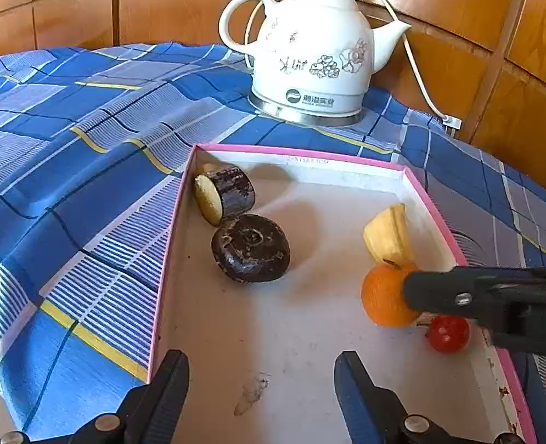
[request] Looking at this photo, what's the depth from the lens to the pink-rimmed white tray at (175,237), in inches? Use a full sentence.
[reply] From where the picture was taken, the pink-rimmed white tray at (175,237) is about 7.5 inches away.
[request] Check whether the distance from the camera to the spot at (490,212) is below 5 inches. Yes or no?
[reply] No.
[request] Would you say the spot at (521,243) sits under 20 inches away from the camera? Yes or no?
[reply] Yes.
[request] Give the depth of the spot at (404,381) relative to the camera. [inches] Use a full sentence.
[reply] In this image, the depth of the spot at (404,381) is roughly 6.4 inches.
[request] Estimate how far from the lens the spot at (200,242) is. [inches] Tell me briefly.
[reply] The spot at (200,242) sits 8.6 inches from the camera.
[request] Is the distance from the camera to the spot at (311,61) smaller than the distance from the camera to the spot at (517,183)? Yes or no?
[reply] Yes.
